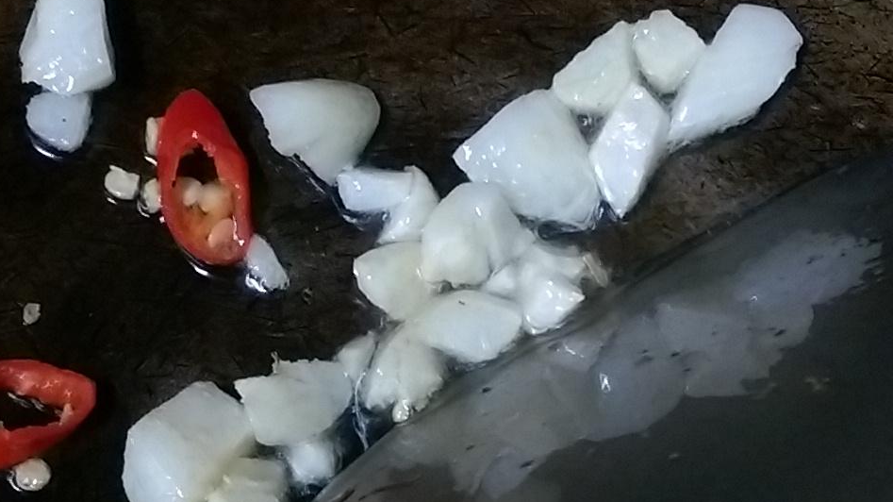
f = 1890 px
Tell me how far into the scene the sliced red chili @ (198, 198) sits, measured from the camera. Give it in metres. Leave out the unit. 0.162
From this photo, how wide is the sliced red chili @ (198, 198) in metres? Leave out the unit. 0.008
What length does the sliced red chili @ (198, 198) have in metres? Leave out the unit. 0.015
